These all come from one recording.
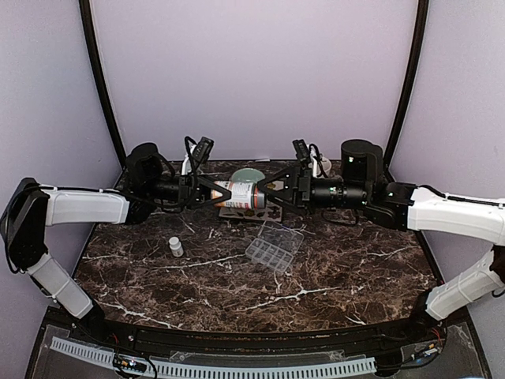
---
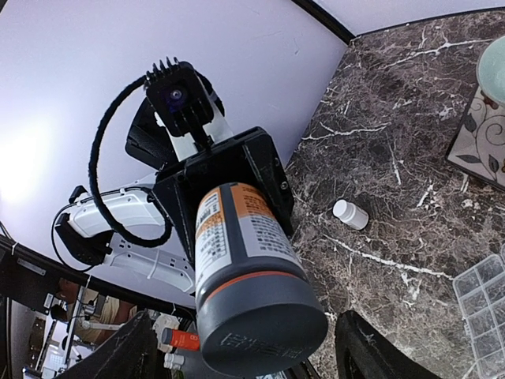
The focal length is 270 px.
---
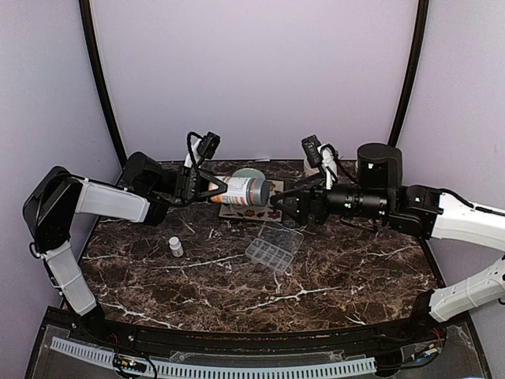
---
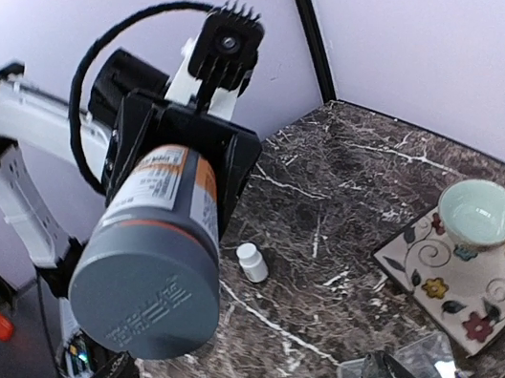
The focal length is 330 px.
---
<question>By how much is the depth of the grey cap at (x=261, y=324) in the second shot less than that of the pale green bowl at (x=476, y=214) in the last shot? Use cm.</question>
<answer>30.2 centimetres.</answer>
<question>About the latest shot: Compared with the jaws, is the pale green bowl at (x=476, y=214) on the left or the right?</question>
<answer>Right.</answer>
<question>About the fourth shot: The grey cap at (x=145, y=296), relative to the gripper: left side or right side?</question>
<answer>Left.</answer>
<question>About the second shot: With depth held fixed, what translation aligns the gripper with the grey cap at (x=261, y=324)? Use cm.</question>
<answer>0.5 centimetres to the right; 1.0 centimetres up.</answer>
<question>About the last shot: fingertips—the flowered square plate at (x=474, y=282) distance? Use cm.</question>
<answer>~39.2 centimetres.</answer>
